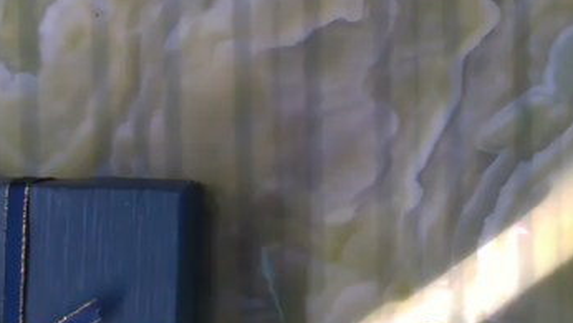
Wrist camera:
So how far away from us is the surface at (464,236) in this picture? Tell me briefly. The surface at (464,236) has a depth from the camera of 42.3 cm.
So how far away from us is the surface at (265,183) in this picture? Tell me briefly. The surface at (265,183) has a depth from the camera of 42.4 cm.
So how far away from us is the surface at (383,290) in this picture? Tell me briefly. The surface at (383,290) has a depth from the camera of 42.5 cm.
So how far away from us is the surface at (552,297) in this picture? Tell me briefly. The surface at (552,297) has a depth from the camera of 42.4 cm.
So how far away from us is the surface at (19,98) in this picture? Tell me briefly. The surface at (19,98) has a depth from the camera of 42.5 cm.
